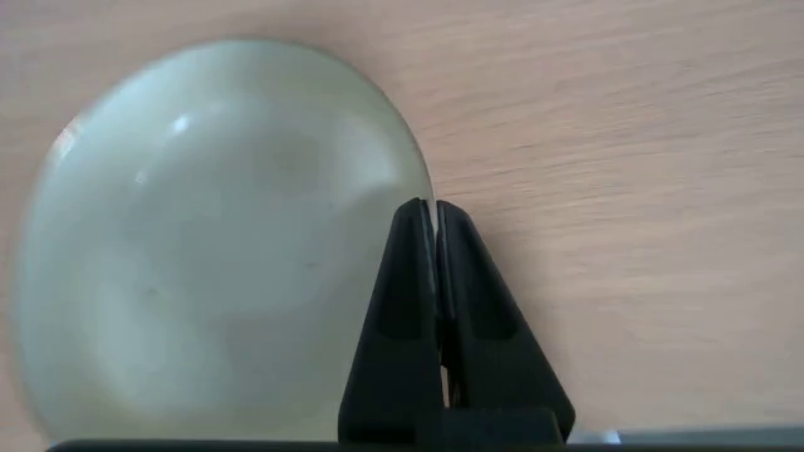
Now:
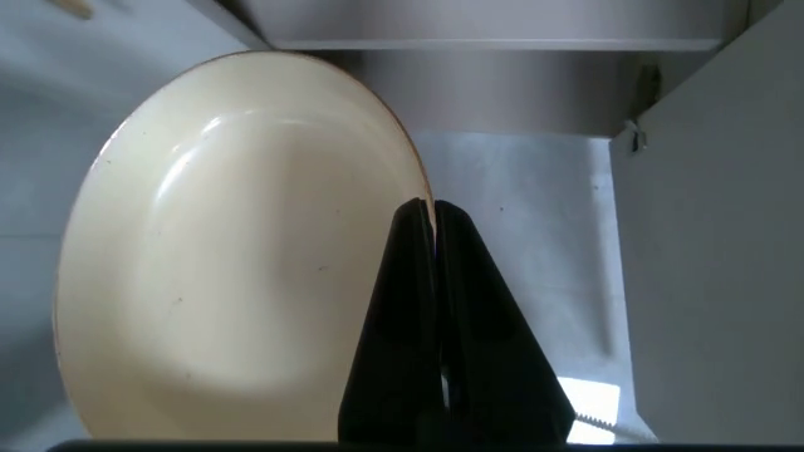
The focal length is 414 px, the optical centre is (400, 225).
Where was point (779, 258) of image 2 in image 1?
out of view
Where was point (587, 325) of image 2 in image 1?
out of view
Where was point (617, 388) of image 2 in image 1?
out of view
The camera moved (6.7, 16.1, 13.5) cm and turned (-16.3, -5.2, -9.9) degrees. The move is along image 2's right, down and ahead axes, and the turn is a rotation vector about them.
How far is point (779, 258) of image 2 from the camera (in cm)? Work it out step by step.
Match in image 1: out of view, so can't triangulate
Estimated depth ~ 23.0 cm
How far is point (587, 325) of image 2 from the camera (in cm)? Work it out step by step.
Match in image 1: out of view, so can't triangulate
Estimated depth ~ 67.3 cm
